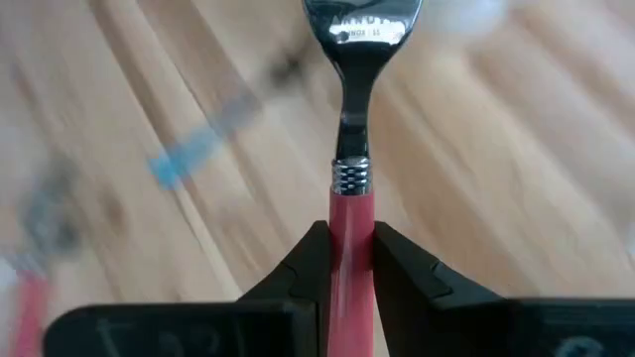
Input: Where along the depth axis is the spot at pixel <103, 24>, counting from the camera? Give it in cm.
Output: 30.7 centimetres
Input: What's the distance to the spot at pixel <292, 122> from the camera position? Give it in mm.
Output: 247 millimetres
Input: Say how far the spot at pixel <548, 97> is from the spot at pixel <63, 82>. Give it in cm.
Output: 41.1 centimetres
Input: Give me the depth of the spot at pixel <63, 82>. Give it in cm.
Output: 30.6 centimetres
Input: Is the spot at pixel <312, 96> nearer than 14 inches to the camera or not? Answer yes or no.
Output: yes
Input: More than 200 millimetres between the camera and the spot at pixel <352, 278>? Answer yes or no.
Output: no
